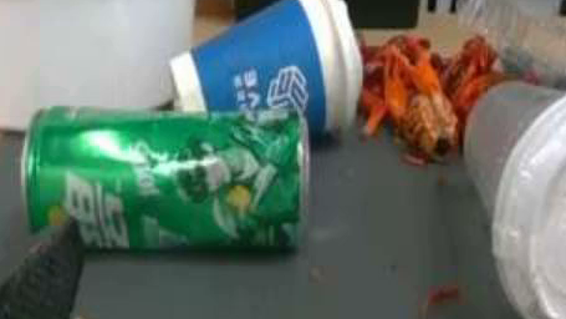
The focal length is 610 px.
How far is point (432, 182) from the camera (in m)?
0.39
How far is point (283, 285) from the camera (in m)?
0.30
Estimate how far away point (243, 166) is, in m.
0.30
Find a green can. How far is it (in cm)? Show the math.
Location: (143, 178)
Edge pixels: (21, 177), (307, 183)
Size in the image = √((307 − 21)² + (183 − 177)²) = 286 px
Real size ≈ 14.2 cm
Depth = focal length × real size ÷ size in the image = 610 × 14.2 ÷ 286 = 30.3 cm
